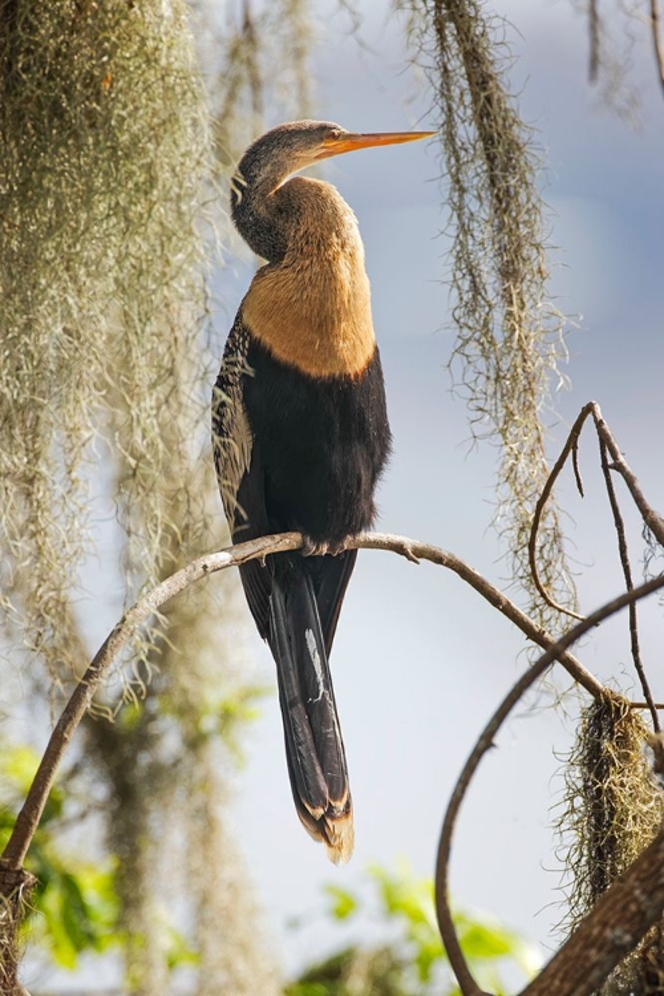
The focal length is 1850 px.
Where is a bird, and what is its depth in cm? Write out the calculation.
Pixel: (303, 434)
Opposite edges: (298, 121), (335, 859)
Apparent span = √((335 − 298)² + (859 − 121)²) = 739 px
Real span ≈ 60.0 cm
Distance from the camera = focal length × real span ÷ apparent span = 1850 × 60.0 ÷ 739 = 150.2 cm
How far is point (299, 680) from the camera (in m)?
1.483
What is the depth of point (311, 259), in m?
1.480
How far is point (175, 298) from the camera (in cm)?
124.4
